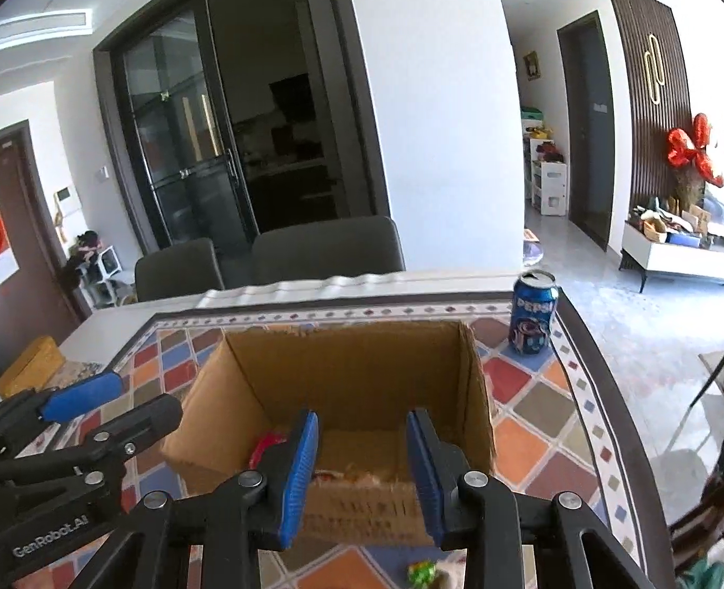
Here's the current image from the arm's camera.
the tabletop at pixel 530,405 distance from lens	336 millimetres
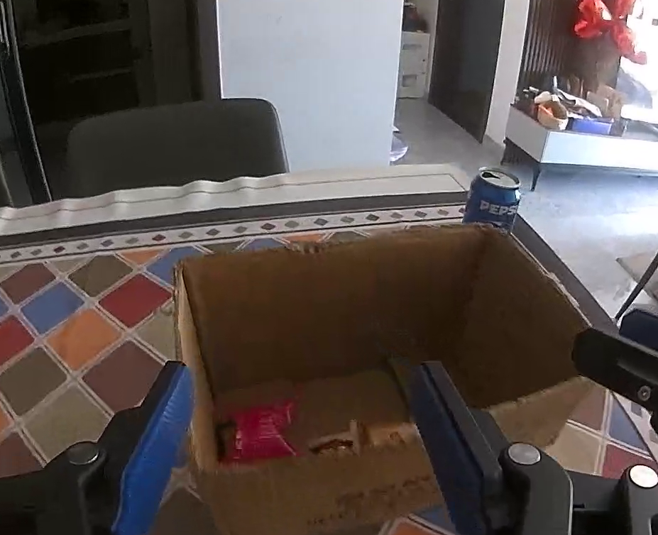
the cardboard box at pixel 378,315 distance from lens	338 millimetres
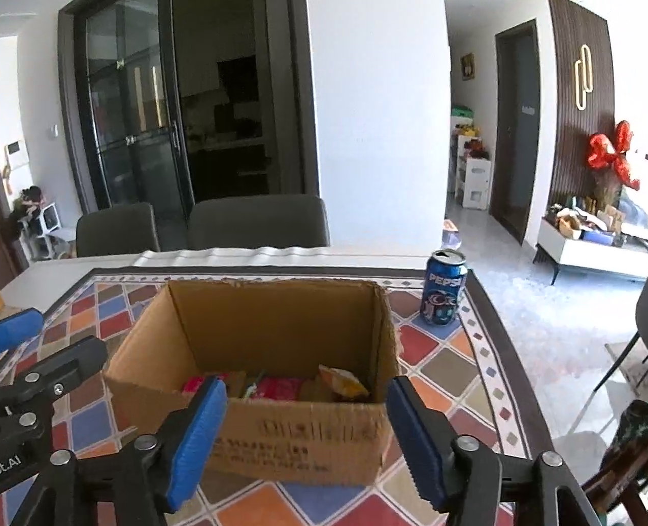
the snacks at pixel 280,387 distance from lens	341 millimetres
